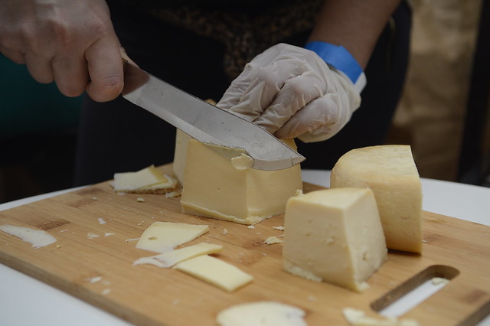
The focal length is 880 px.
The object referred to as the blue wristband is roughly 6.4cm long.
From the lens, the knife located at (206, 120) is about 74.8cm away.
